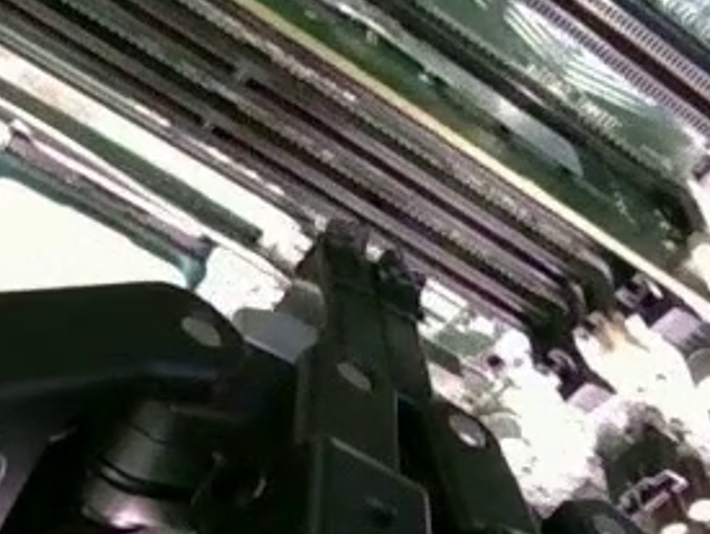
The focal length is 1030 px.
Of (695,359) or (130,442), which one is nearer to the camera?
(130,442)

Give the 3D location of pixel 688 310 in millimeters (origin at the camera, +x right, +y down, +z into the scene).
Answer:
(53, 7, 170)

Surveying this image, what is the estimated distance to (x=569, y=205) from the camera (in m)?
0.143

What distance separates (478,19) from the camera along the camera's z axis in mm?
162

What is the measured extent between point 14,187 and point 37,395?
0.089m

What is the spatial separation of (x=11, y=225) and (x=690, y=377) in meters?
0.130

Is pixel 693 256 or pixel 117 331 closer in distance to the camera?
pixel 117 331

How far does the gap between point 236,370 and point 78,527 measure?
2.3 centimetres

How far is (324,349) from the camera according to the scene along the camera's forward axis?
12.0cm

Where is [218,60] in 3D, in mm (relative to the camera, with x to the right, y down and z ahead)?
(-21, -32, 162)

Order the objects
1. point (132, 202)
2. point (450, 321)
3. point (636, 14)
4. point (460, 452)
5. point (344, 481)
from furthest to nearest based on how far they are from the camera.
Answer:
point (450, 321) > point (132, 202) > point (636, 14) > point (460, 452) > point (344, 481)

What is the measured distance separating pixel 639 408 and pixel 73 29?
12.9cm

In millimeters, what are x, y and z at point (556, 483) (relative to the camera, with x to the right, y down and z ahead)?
(43, 46, 220)

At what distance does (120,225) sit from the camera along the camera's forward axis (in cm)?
17.6

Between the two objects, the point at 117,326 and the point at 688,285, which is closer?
the point at 117,326

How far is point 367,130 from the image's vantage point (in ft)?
0.554

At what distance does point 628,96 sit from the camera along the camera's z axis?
17.0 cm

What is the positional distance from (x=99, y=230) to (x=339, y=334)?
0.065 metres

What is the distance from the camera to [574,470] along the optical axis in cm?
21.7

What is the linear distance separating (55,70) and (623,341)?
10.3 centimetres

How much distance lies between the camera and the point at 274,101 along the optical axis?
0.541 feet

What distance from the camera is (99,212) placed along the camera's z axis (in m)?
0.175

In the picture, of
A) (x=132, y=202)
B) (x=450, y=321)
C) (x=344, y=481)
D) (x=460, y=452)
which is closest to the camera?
(x=344, y=481)
